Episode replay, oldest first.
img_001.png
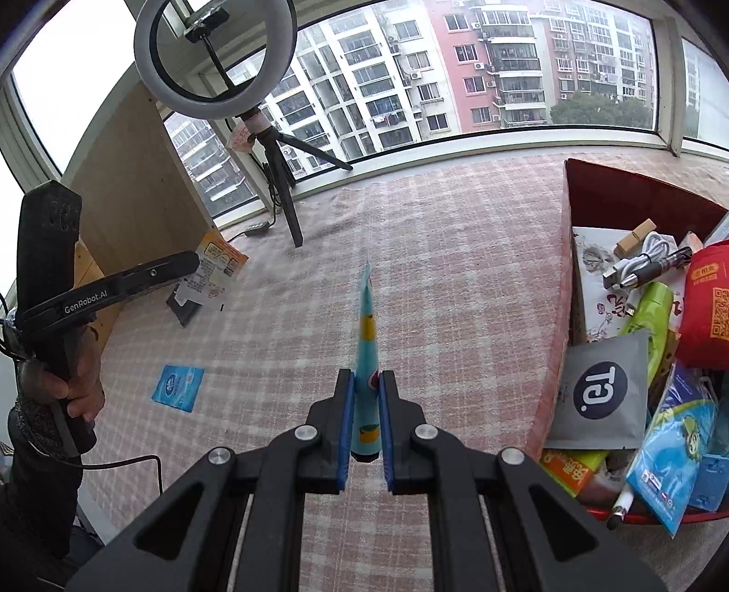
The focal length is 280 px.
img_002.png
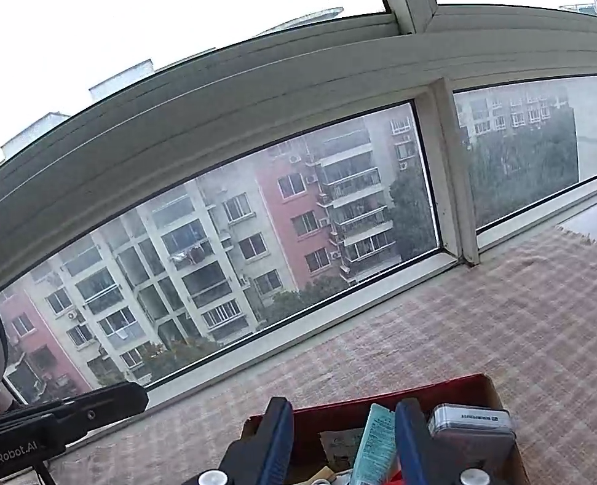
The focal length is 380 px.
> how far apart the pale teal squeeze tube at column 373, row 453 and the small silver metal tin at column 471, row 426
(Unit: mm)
90 mm
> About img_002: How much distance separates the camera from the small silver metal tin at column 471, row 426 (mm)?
231 mm
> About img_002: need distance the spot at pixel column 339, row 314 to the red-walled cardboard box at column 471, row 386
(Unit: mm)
323 mm
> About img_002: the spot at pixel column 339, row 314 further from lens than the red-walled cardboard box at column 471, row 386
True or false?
true
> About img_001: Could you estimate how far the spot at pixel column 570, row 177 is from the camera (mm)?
219 mm
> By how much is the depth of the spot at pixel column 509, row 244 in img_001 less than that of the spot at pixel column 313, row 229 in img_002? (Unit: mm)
320 mm
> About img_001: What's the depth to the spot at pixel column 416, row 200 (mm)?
396 mm
